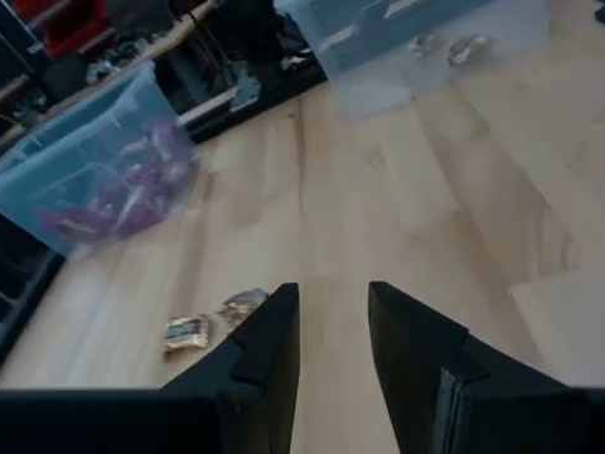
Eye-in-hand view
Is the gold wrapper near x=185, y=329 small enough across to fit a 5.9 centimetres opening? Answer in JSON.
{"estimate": true}
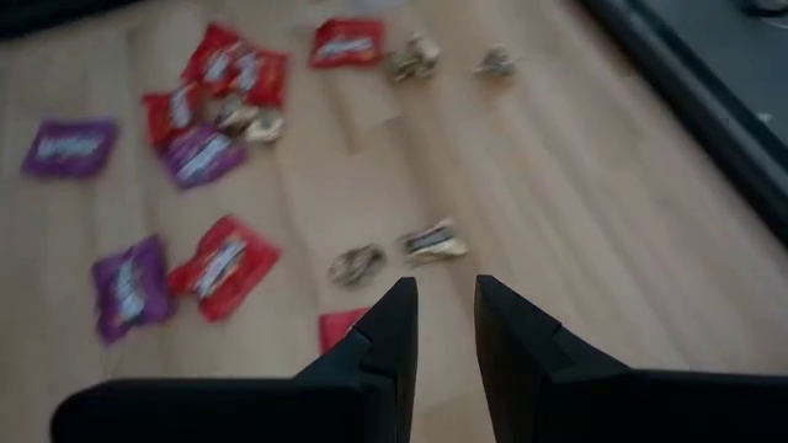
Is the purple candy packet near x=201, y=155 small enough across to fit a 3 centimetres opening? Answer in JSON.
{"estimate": false}
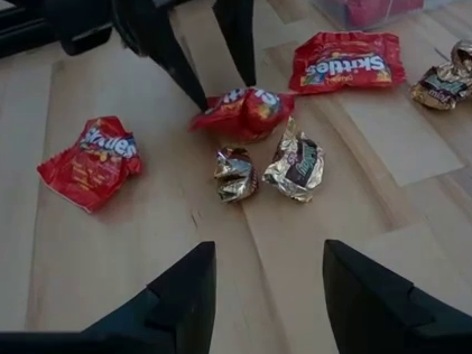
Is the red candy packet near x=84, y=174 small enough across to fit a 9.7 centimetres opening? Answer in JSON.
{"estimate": true}
